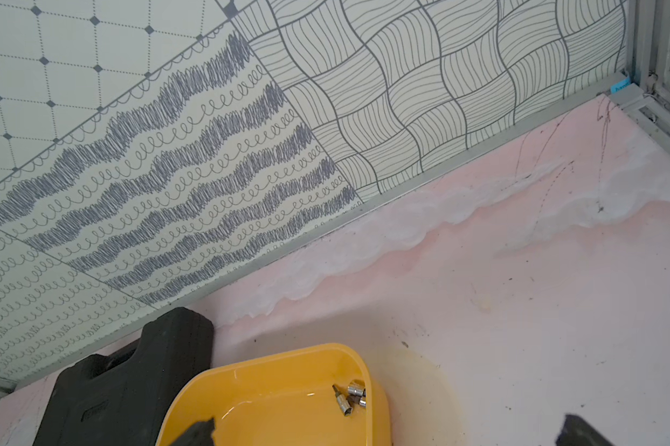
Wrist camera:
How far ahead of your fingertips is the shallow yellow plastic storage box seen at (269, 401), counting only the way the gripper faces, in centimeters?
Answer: 21.8 cm.
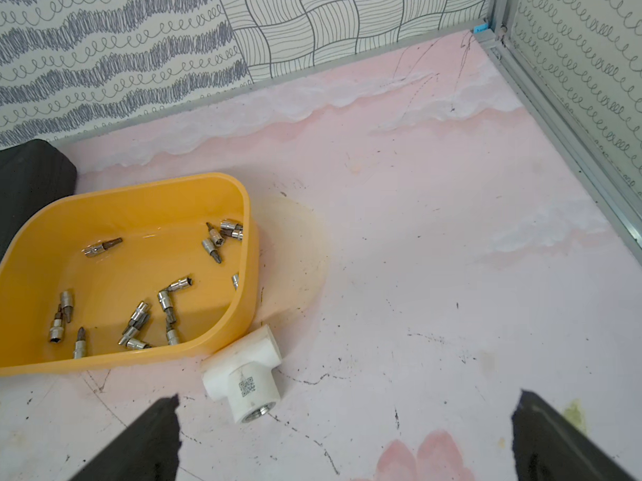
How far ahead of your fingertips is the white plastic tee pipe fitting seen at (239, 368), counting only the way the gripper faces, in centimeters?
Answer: 13.8 cm.
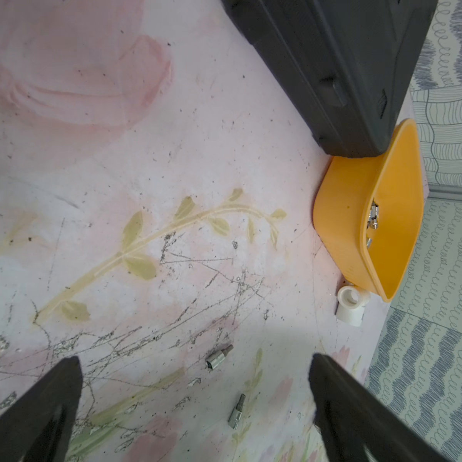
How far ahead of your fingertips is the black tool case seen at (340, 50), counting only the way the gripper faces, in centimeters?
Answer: 15.1 cm.
